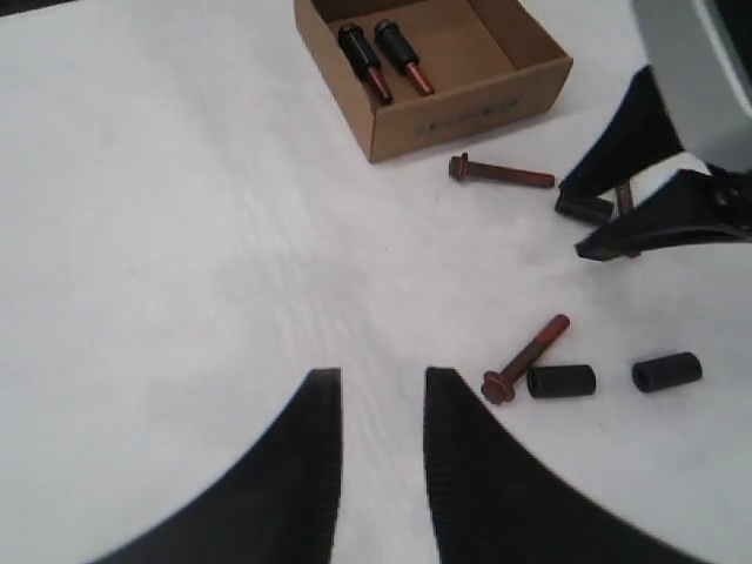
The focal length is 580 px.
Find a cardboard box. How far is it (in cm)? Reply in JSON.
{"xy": [471, 112], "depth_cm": 39.1}
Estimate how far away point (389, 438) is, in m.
0.311
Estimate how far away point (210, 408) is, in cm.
31.1
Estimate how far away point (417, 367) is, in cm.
33.2
